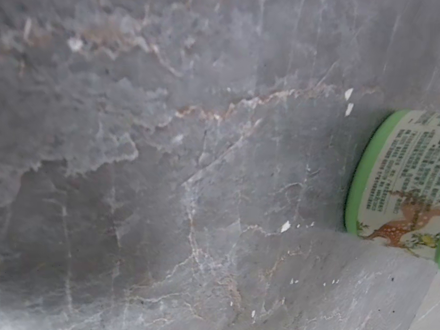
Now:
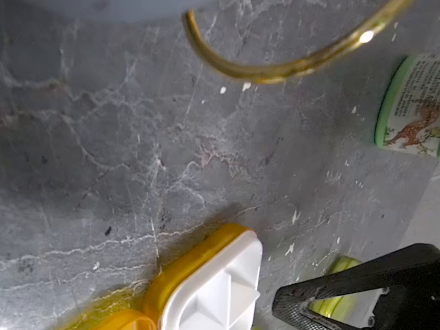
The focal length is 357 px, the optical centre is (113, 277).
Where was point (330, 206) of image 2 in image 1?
out of view
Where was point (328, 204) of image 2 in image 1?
out of view
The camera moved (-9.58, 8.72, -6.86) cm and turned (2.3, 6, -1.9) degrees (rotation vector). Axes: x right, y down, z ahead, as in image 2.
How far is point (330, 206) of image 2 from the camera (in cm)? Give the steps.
Match in image 1: out of view, so can't triangulate
Estimated depth: about 26.1 cm
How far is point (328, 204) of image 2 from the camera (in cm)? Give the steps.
Match in image 1: out of view, so can't triangulate
Estimated depth: about 25.6 cm
